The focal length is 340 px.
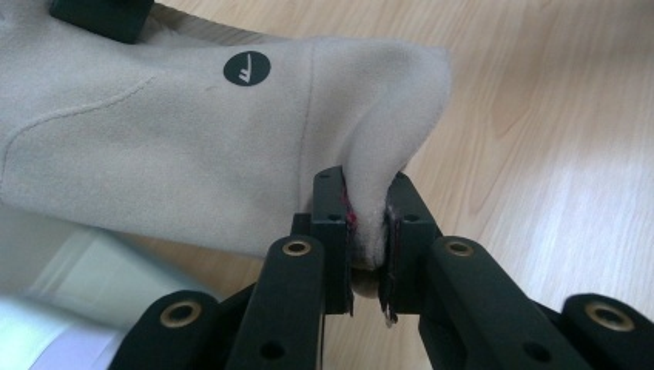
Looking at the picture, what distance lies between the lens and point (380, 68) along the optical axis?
4.21 inches

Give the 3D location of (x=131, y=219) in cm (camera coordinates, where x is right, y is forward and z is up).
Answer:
(-7.8, 13.5, -1.4)

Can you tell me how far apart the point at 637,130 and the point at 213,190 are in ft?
0.818

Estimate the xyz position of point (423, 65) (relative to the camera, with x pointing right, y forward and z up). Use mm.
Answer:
(29, 100, 36)

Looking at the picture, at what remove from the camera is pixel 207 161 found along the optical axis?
0.440 feet

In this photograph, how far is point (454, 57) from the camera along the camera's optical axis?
0.259 metres

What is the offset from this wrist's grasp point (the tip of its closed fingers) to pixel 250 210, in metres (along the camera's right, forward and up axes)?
(-0.041, 0.024, -0.004)

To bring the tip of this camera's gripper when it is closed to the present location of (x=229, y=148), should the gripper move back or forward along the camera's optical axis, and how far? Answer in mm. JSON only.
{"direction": "forward", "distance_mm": 20}

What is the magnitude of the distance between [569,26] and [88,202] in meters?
0.325

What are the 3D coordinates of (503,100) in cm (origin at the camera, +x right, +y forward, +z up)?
(12.5, 23.3, 5.9)

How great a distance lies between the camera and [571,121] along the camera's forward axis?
21.6cm

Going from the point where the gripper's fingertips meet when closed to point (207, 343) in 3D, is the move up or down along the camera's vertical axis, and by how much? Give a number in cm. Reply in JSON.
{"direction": "down", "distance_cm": 1.8}

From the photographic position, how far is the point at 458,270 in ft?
0.211

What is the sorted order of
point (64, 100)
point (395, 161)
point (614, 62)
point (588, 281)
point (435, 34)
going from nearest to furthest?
point (395, 161), point (64, 100), point (588, 281), point (614, 62), point (435, 34)

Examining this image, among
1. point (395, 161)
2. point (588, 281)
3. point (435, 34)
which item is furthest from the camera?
point (435, 34)

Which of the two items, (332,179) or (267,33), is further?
(267,33)

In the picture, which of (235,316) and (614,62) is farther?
(614,62)

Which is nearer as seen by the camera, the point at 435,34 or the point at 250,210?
the point at 250,210

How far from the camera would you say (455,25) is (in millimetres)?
273

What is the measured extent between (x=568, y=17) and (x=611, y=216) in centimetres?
15.9

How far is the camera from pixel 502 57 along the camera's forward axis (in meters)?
0.249

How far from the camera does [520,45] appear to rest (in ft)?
0.819

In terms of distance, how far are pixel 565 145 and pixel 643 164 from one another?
4.0cm

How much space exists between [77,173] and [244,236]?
70 millimetres

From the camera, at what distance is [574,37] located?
242mm

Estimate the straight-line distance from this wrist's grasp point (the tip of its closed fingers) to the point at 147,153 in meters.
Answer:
0.087

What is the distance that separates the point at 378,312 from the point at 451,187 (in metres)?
0.091
